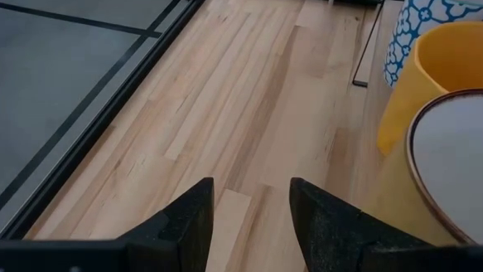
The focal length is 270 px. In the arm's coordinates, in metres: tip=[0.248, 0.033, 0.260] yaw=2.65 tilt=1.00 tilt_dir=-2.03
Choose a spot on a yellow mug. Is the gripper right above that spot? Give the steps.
Yellow mug: pixel (450, 65)
Spot straight below the gripper: below the picture
Error right in the picture ≈ 0.159 m
Error up in the picture ≈ 0.125 m
Picture right, in the arm's axes = (cos(yaw), sin(yaw)) = (cos(2.65), sin(2.65)) = (-0.882, 0.472)
Picture up, in the arm's axes = (-sin(yaw), cos(yaw)) = (-0.472, -0.882)
Move = error right × picture right + error up × picture up = 0.159 × (-0.882, 0.472) + 0.125 × (-0.472, -0.882) = (-0.199, -0.035) m
Target = tip + move = (0.248, 0.033) + (-0.199, -0.035) = (0.049, -0.002) m
Distance to move = √((-0.199)² + (-0.035)²) = 0.202 m
Lined up (within 0.02 m)? 0.202 ≥ 0.02, so no
